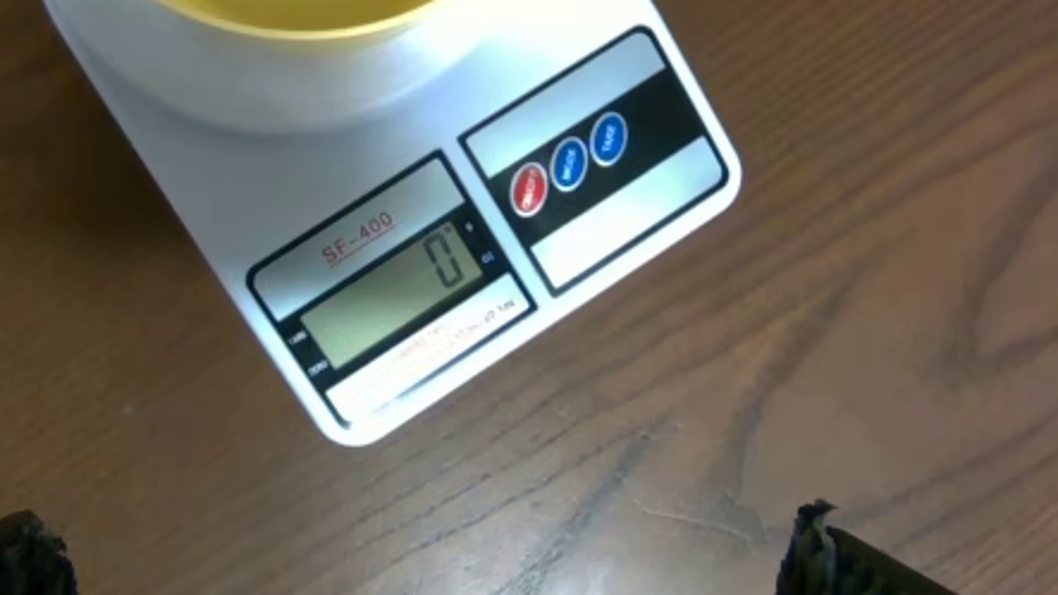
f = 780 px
The display length? Answer in mm.
Answer:
51 millimetres
How far is the display from me, looking through this camera? Answer in mm.
Answer:
226 millimetres
Give me the direct distance from the display seen at x=400, y=292 to the scale seen at x=426, y=180. Answer in mm.
Answer:
33 millimetres
What would you say the width of the display is? Answer in mm.
Answer:
17 millimetres
